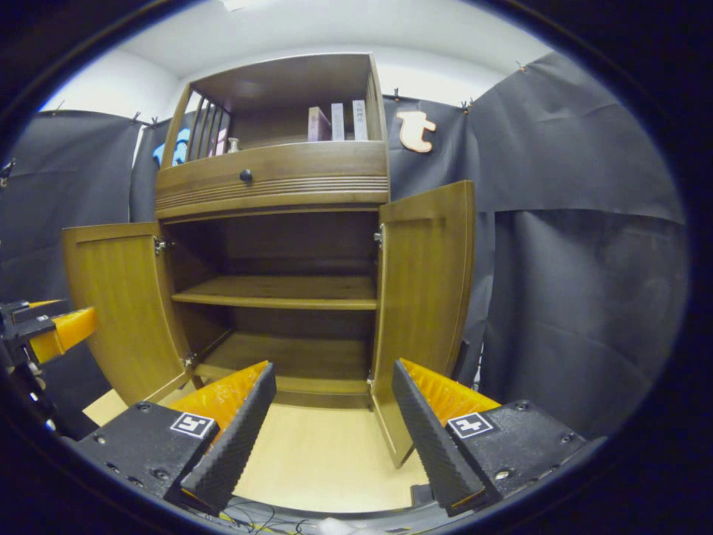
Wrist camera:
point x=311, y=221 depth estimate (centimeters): 57.6
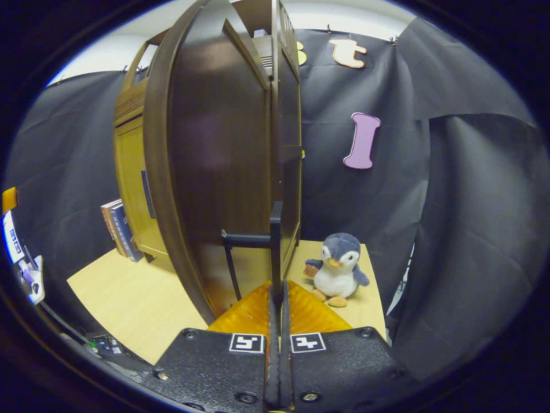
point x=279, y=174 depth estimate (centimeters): 24.0
